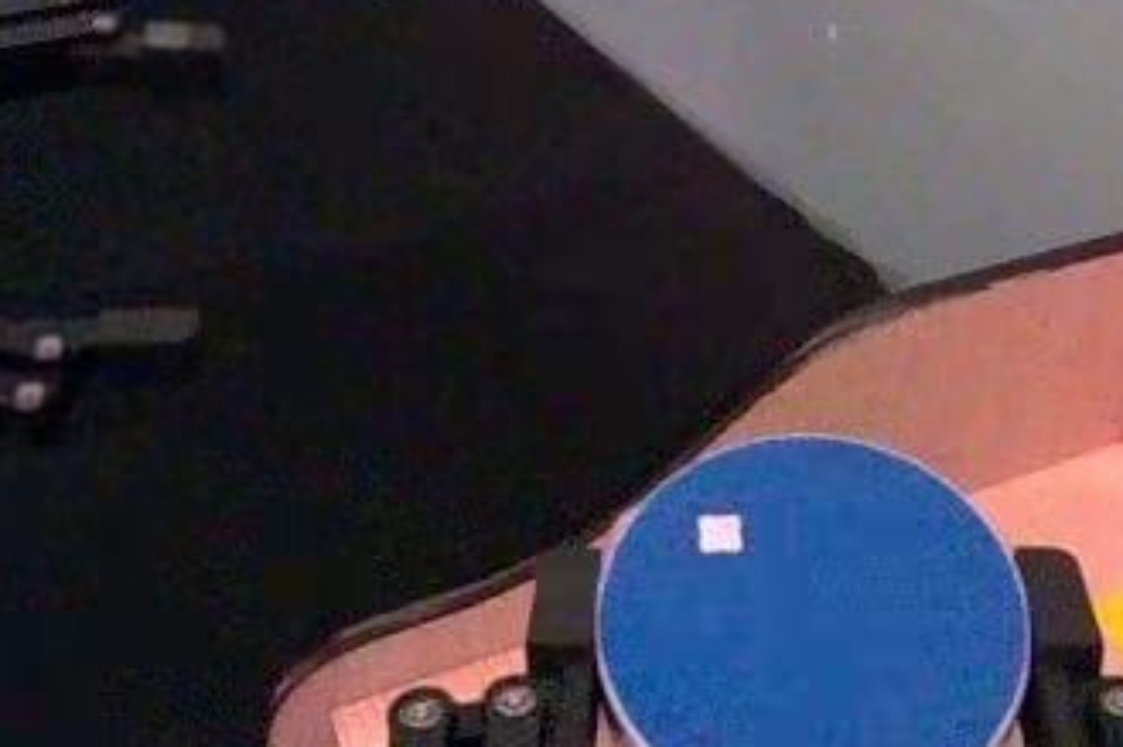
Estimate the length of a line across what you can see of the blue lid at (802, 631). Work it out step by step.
Physical size ≈ 4.5 cm
Opposite edges: (599, 631), (1025, 631)
Size in pixels = 1025 - 599 = 426 px
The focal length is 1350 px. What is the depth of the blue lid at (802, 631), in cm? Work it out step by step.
Depth = focal length · physical size / size in pixels = 1350 · 4.5 / 426 = 14.3 cm
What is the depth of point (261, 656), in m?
0.337
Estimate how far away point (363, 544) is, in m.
0.371
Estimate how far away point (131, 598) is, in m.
0.350
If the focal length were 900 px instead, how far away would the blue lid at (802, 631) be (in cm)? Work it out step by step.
Depth = focal length · physical size / size in pixels = 900 · 4.5 / 426 = 9.5 cm
